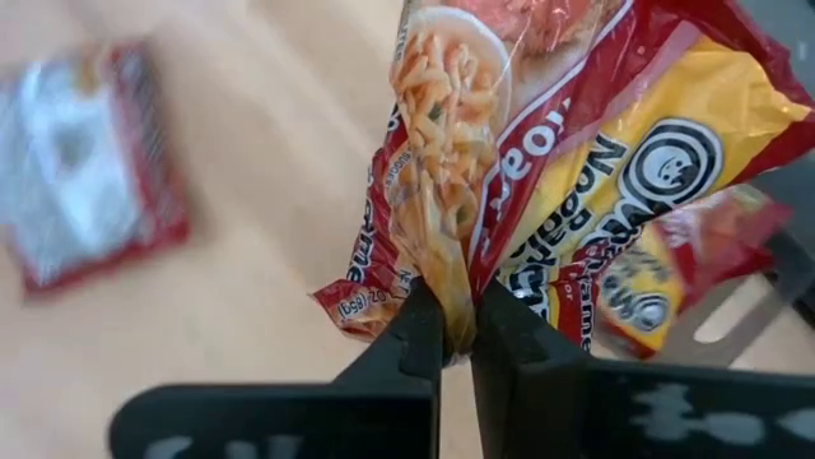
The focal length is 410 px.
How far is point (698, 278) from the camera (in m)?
0.23
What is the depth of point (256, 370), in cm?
27.1
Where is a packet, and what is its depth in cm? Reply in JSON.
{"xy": [92, 199], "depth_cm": 25.5}
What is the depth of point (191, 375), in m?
0.27
